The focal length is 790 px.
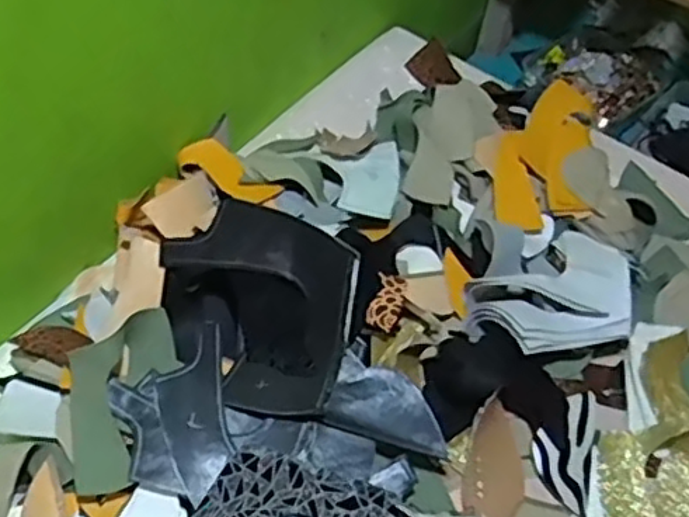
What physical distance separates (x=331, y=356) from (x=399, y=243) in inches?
6.39

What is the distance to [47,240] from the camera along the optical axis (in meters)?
0.734

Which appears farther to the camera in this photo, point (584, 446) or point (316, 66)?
point (316, 66)

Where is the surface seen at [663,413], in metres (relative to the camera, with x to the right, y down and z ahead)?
(0.295, 0.145, 0.758)

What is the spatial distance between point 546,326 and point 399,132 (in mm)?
271

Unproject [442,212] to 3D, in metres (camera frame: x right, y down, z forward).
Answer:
(0.100, -0.046, 0.828)

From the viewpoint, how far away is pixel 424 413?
68.4 cm

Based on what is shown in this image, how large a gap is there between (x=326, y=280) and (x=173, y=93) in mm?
262

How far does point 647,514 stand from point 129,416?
456 mm

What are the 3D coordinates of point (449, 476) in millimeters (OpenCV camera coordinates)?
(92, 192, 697)

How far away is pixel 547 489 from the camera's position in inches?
27.76

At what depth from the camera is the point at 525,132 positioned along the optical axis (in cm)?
87.5

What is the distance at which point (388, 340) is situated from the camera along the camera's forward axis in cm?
73.5

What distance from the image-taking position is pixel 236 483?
2.095 ft

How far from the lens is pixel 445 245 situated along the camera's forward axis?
2.609ft

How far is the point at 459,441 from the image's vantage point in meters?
0.729

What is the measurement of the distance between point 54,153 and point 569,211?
0.513 metres

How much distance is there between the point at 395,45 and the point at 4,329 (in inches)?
24.00

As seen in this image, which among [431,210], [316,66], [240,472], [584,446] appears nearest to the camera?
[240,472]

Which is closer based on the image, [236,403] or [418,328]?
[236,403]

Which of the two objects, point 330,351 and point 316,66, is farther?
point 316,66

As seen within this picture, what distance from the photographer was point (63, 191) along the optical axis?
0.712 meters

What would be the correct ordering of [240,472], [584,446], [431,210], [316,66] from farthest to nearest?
[316,66] > [431,210] > [584,446] > [240,472]
